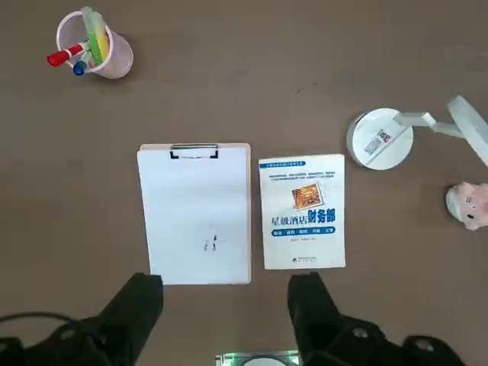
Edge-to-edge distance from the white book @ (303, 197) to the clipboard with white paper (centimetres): 2.1
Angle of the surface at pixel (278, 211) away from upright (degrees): 87
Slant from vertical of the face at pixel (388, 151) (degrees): 87
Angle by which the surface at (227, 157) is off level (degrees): 1
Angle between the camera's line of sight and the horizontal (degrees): 79
